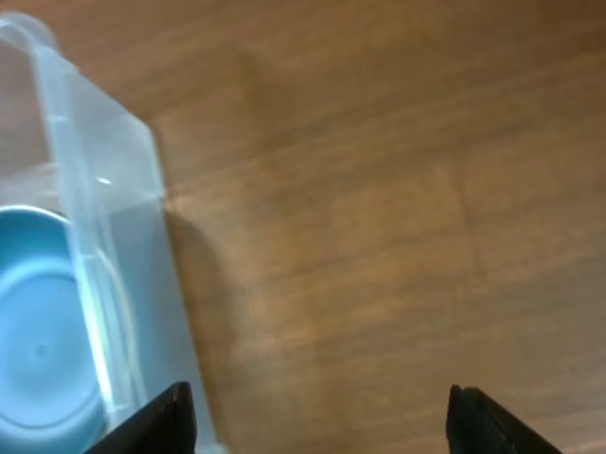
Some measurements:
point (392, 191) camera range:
0.355 m
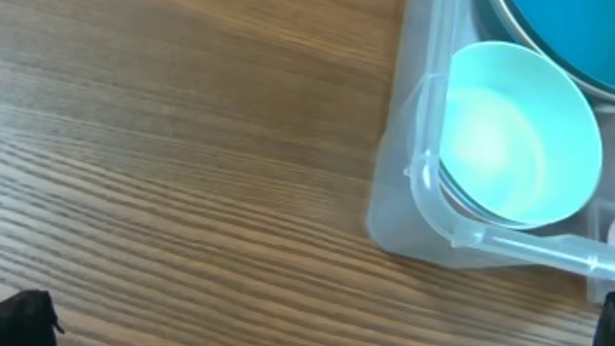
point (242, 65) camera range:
0.386 m
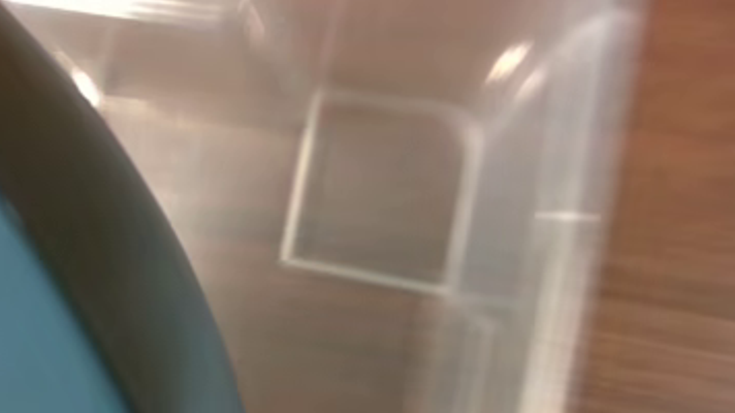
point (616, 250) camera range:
0.284 m
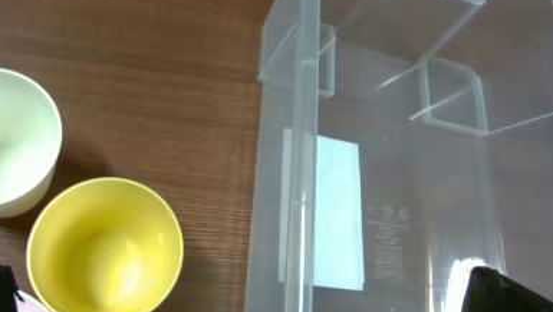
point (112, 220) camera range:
0.289 m
